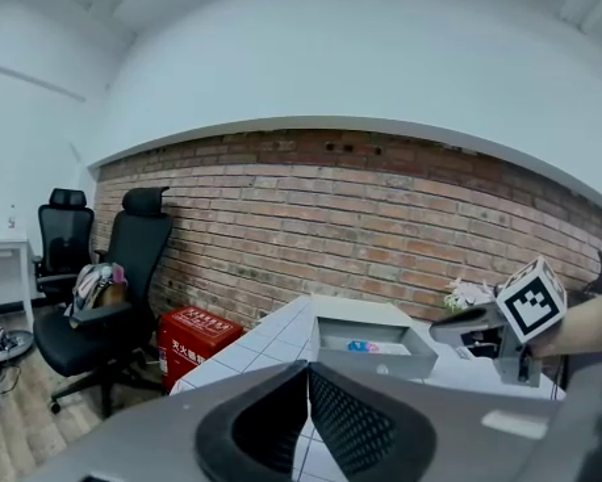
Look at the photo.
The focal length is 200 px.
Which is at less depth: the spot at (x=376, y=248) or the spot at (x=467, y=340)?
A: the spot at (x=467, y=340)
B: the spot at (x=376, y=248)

A

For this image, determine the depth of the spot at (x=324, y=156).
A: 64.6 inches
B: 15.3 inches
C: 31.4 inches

C

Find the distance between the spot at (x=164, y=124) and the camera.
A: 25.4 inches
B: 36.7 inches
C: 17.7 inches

B

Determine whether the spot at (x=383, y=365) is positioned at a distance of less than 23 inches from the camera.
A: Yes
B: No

A

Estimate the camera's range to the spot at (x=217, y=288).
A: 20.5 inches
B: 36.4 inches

B

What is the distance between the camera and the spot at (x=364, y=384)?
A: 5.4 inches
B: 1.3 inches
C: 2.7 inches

C

